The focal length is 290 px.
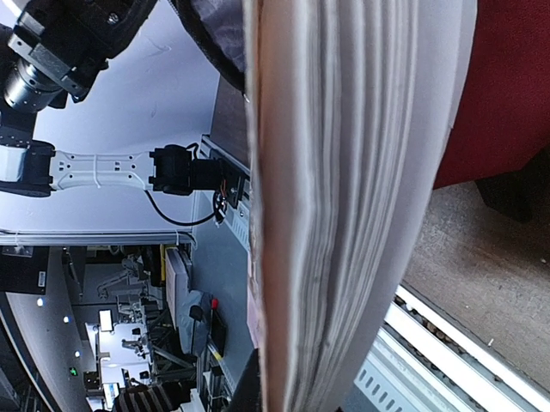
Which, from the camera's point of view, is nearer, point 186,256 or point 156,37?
point 156,37

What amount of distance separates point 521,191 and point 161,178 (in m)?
0.501

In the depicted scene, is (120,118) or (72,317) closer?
(120,118)

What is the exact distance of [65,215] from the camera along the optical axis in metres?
0.633

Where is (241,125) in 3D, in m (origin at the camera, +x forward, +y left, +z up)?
(0.519, 0.070, 0.144)

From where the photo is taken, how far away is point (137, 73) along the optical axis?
60.0 centimetres

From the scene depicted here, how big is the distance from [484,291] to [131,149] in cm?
75.0

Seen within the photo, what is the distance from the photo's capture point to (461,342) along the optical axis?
0.170m

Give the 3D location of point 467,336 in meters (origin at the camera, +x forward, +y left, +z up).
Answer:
(0.168, -0.138, -0.097)

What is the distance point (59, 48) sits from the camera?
11.7 cm

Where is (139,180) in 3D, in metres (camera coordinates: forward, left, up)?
(0.469, 0.244, 0.041)

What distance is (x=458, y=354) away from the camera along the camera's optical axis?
6.79 inches

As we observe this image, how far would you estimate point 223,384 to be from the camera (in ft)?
2.064

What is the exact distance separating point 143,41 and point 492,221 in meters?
0.747

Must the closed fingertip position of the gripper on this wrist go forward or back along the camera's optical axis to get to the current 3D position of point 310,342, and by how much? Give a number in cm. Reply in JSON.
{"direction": "back", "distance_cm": 3.3}

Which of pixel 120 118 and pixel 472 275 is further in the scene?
pixel 120 118

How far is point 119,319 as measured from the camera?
11.103 ft

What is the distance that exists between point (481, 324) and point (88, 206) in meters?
0.823

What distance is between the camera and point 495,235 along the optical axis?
0.157 m

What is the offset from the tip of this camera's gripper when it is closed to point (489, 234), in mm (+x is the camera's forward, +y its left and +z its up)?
(68, -140, 34)

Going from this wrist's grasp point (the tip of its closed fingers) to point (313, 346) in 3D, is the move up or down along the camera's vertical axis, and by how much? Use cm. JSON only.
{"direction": "up", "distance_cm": 2.3}

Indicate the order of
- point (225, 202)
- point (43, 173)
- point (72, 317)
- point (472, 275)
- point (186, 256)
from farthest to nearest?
point (72, 317) > point (186, 256) > point (225, 202) > point (43, 173) > point (472, 275)

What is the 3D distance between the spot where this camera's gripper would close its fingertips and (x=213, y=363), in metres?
0.748

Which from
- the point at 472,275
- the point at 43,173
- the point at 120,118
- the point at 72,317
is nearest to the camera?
the point at 472,275

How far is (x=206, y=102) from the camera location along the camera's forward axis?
0.710 metres

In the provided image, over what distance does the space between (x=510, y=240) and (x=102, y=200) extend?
81.3cm

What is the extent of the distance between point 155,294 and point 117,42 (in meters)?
1.342
